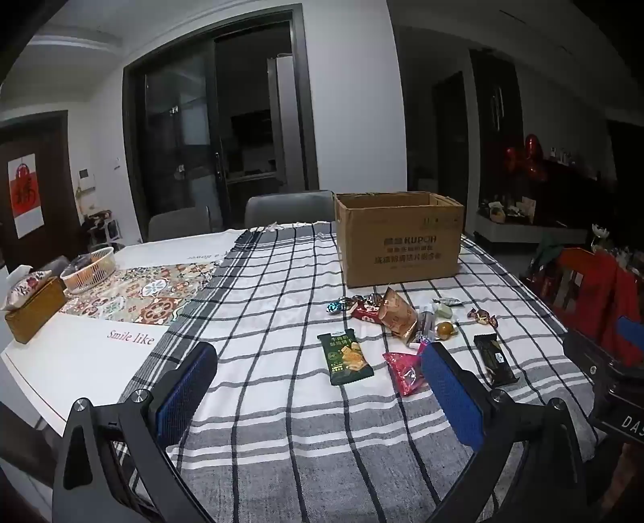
Operator: Could you tell me whether the green cracker packet would fit into a gap 3 cm wide? Return a boolean.
Robot: False
Operator: What distance is the green cracker packet from the camera at, in centimeters? Just the number.
Robot: 29.1
Operator: Let me know the depth of the cardboard box at 392,237. Measure in centimeters. Just the number.
Robot: 41.3
Operator: Say how far the green cracker packet at 345,360 is from the cardboard box at 392,237. Measure in centimeters. Just the number.
Robot: 23.0
